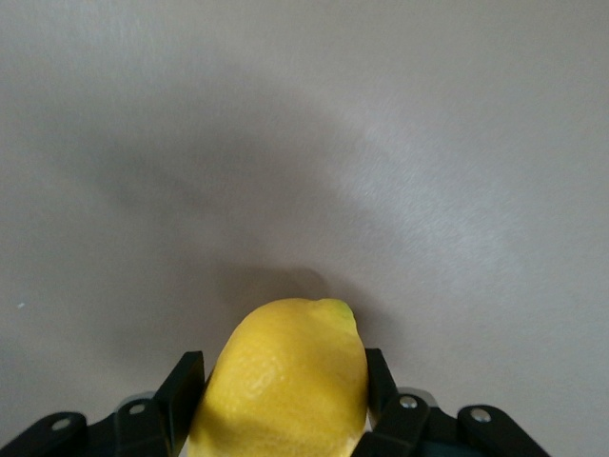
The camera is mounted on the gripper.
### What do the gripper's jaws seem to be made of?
They seem to be made of black plastic, with metal screws or pins in them.

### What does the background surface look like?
A plain, smooth, greyish surface

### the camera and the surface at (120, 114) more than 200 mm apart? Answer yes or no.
no

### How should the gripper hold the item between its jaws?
Hold it firmly enough that it doesn't slip, but gently enough not to squash or bruise the fruit.

